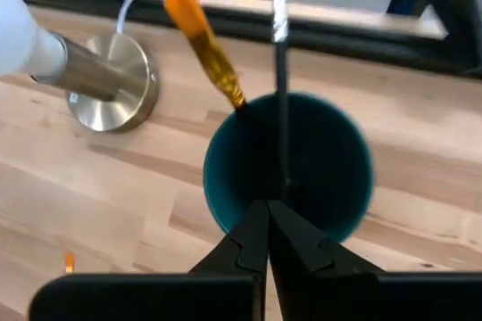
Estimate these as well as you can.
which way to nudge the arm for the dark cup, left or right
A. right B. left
B.
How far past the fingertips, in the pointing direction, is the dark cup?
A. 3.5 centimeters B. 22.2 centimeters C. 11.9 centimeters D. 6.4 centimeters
D.
